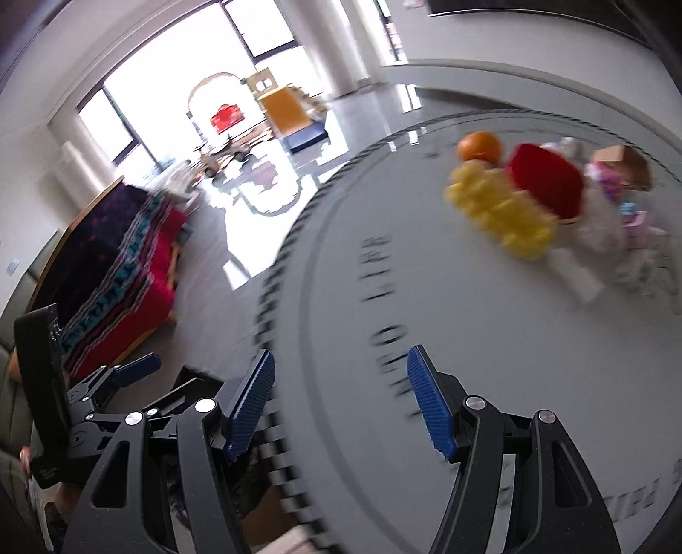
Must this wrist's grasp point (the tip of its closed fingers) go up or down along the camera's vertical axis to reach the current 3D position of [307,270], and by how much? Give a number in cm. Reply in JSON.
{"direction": "up", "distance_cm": 5.6}

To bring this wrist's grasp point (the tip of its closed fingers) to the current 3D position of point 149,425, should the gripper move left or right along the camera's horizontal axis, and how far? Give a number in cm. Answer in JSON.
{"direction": "left", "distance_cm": 6.4}

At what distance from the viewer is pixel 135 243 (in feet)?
3.103

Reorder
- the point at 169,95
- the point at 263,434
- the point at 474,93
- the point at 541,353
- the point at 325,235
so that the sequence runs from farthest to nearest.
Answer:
the point at 169,95 > the point at 474,93 > the point at 325,235 > the point at 263,434 > the point at 541,353

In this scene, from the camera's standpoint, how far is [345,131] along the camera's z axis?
1.776 metres

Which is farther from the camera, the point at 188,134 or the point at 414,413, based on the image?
the point at 188,134

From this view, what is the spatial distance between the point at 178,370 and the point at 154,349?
0.969 feet

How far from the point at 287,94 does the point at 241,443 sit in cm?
275.3

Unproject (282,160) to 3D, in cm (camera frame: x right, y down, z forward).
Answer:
(-45.9, -98.0, 181.9)

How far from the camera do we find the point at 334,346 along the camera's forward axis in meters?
0.216

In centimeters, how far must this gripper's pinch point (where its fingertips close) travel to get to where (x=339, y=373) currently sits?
7.7

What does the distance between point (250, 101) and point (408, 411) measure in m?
3.201

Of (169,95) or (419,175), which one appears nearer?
(419,175)

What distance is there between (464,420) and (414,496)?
0.109 m

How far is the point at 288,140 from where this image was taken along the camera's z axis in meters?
1.941

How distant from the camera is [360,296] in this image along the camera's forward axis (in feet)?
0.784

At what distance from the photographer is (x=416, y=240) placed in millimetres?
256

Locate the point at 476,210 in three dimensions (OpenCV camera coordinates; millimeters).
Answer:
(121, -69, 206)

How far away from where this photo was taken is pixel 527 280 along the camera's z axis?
18.6cm

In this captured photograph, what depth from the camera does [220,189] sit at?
6.564 ft

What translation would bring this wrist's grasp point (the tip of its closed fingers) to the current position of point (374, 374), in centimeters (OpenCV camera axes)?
(2.3, 2.9, 6.1)

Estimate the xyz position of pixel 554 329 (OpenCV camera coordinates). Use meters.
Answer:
(0.166, 0.032, 0.153)

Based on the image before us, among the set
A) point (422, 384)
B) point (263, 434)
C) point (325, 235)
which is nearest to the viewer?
point (422, 384)

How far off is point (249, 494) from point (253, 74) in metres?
3.313

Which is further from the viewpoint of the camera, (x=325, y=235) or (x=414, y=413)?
(x=325, y=235)

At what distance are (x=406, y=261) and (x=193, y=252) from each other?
1539 mm

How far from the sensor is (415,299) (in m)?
0.217
